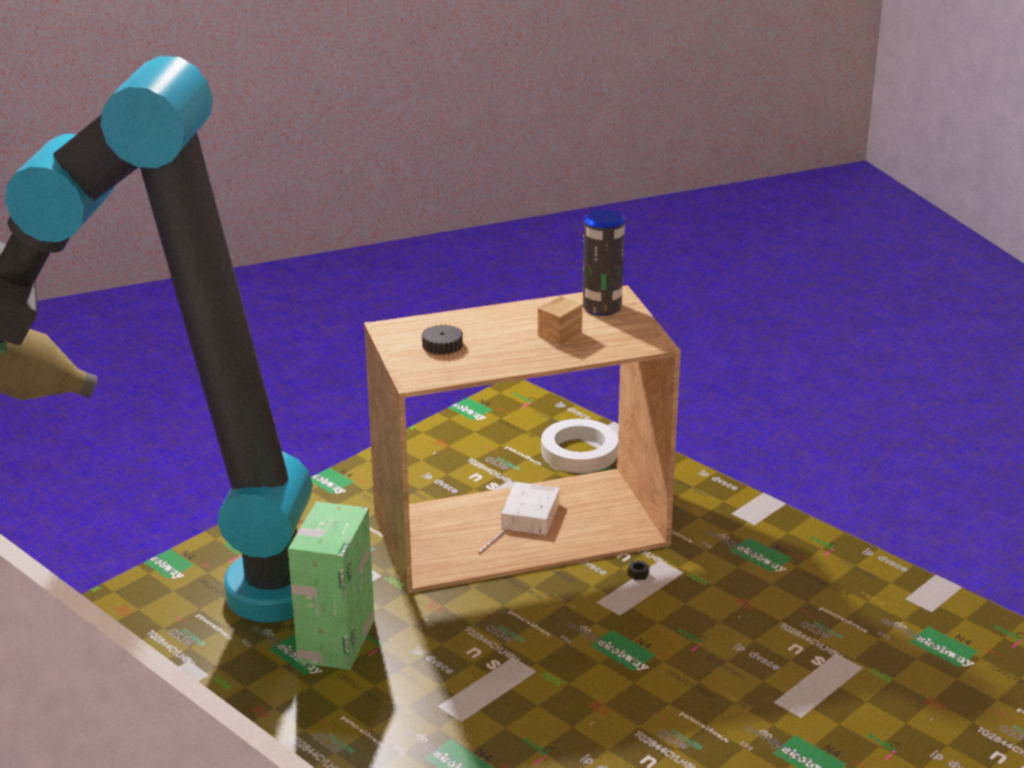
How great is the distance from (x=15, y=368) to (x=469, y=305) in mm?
2582

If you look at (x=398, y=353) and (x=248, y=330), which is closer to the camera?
(x=248, y=330)

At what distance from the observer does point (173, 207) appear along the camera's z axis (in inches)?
75.73

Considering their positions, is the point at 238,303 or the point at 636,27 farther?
the point at 636,27

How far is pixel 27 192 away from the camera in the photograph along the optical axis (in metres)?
1.96

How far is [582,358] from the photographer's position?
2.15 metres

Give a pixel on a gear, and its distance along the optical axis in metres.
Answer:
[442, 339], 2.160 metres

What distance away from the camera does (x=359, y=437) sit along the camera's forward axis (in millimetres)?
4021

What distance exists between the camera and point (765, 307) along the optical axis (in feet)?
15.08

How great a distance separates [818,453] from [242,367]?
2.19m

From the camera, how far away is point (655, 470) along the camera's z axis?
231.0 centimetres

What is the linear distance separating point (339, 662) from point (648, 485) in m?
0.52

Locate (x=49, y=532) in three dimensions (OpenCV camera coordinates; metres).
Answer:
(-1.003, 0.322, 3.684)

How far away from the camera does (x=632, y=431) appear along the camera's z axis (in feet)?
7.81

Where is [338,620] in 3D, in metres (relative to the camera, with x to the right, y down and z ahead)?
(-0.210, 0.286, 2.055)

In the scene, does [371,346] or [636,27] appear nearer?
[371,346]

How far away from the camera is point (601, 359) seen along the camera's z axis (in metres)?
2.15

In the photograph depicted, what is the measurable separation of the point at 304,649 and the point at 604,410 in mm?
2108
